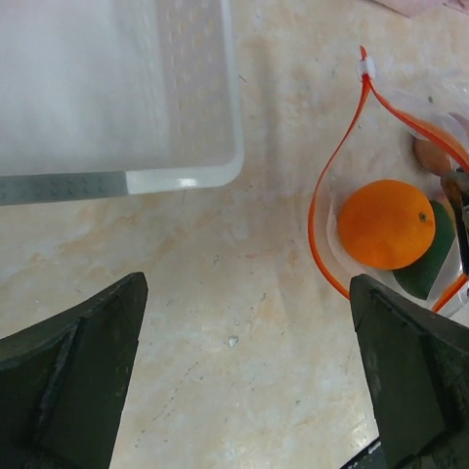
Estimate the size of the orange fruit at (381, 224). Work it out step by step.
Actual span ≈ 7.9 cm
Opposite edges: (338, 224), (434, 224)
Span in pixels = 434 - 338 = 96 px
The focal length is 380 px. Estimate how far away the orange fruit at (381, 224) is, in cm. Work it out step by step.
Distance = focal length * actual span / span in pixels = 380 * 7.9 / 96 = 31.3 cm
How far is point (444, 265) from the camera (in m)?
0.344
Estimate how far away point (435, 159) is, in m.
0.389
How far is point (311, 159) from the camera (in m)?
0.338
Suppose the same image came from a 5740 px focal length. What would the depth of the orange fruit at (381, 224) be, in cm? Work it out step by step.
Distance = focal length * actual span / span in pixels = 5740 * 7.9 / 96 = 472.4 cm
